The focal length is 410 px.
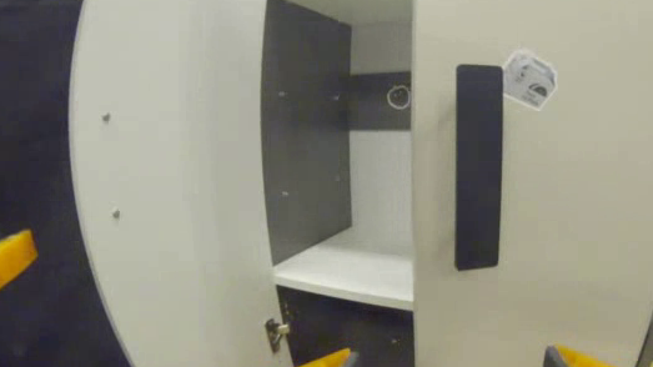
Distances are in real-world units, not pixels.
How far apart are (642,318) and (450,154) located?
0.282 meters

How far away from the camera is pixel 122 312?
355mm

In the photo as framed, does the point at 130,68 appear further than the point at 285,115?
No

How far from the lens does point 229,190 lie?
48.7 centimetres

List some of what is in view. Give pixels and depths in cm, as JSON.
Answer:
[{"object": "cabinet", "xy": [376, 116], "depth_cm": 68.9}]

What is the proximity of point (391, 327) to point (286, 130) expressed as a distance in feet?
1.490

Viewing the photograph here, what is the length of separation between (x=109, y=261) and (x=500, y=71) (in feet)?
1.274

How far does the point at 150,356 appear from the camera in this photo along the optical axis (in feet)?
1.237

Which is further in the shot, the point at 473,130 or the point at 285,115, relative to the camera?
the point at 285,115

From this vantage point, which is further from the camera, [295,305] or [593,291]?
[295,305]

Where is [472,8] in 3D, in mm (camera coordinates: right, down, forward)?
(98, -149, 255)

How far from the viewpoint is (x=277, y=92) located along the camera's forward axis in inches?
21.80

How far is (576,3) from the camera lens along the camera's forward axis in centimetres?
24.6

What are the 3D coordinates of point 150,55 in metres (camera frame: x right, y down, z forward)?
(-0.192, -0.146, 0.370)

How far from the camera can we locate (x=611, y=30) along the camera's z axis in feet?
0.808

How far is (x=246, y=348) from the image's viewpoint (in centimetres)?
50.4

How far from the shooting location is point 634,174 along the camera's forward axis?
0.264m

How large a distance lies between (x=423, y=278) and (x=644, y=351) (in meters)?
0.283
